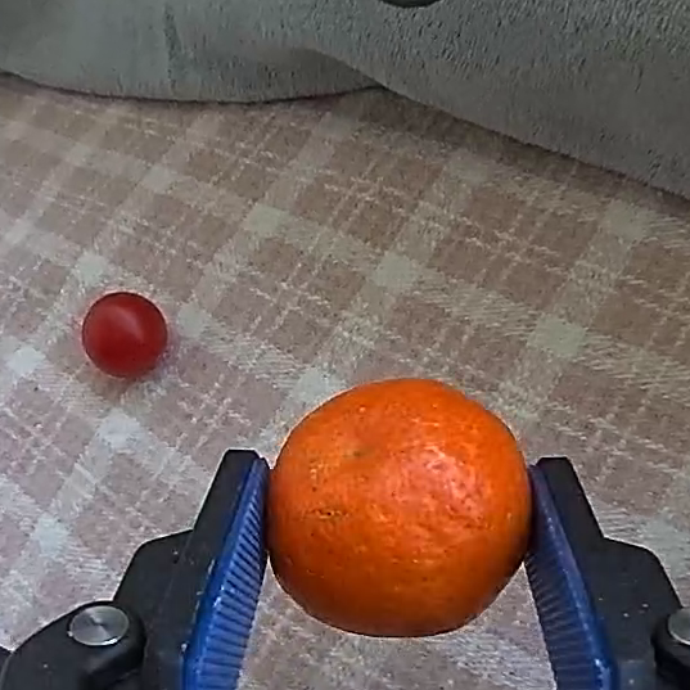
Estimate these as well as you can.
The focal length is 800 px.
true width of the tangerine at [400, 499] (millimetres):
37
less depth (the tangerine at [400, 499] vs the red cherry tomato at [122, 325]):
tangerine
